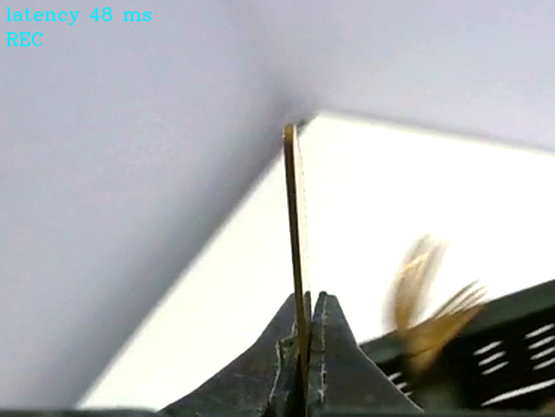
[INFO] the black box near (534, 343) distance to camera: 11.6 inches
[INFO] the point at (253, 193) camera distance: 25.6 inches
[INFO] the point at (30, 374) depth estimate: 22.6 inches
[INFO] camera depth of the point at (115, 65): 22.5 inches
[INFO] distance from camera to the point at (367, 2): 20.1 inches
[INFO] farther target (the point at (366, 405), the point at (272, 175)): the point at (272, 175)
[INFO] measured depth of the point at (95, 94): 22.2 inches
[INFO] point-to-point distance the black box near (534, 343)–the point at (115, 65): 17.6 inches
